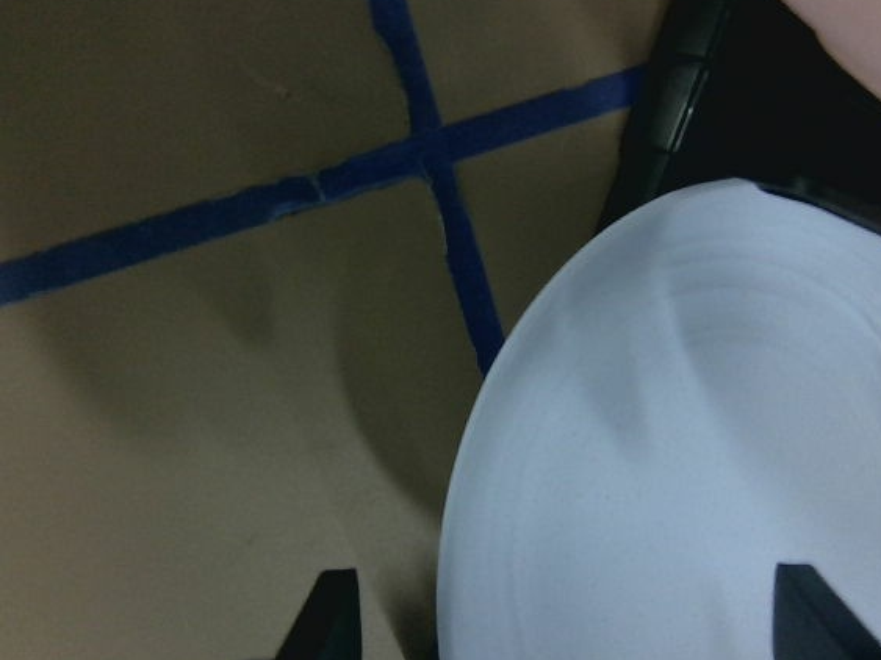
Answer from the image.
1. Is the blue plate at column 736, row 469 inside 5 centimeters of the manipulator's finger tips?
No.
